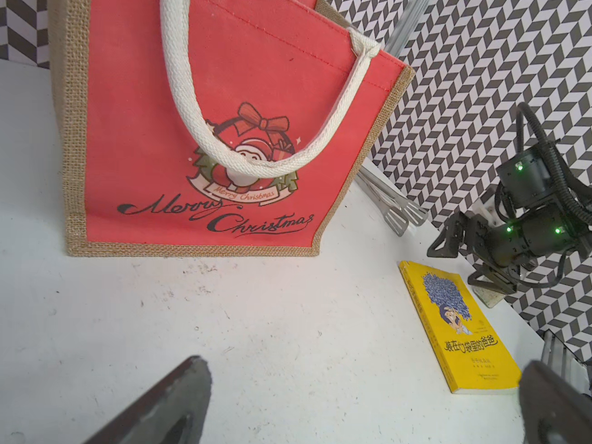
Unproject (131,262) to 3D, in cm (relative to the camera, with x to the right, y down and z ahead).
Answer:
(-15.4, 3.7, 31.4)

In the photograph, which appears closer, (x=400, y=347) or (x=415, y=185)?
(x=400, y=347)

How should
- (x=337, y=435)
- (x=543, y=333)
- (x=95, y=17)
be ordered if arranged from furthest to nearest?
(x=543, y=333) → (x=337, y=435) → (x=95, y=17)

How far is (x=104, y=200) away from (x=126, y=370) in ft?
0.418

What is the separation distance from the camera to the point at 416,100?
76.1 centimetres

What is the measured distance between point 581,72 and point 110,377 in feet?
2.741

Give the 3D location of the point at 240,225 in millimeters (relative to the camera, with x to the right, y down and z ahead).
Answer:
(-58, 4, 347)

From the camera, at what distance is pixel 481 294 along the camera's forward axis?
0.543 metres

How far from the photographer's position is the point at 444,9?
69.8 cm

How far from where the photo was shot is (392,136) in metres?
0.815

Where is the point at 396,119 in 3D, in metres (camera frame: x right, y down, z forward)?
(0.279, -0.261, 0.803)

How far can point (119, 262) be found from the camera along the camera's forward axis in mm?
309

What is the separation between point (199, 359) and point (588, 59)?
2.621 feet

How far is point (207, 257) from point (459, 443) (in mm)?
341

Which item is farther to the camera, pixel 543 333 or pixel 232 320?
pixel 543 333

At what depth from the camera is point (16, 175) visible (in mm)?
329

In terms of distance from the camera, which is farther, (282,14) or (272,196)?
(272,196)

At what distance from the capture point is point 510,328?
21.33 inches

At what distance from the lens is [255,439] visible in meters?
0.244

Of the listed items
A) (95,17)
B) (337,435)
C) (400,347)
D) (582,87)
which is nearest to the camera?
(95,17)

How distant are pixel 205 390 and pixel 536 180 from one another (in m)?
0.403

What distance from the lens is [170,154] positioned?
26.7cm

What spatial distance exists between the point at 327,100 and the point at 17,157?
12.55 inches
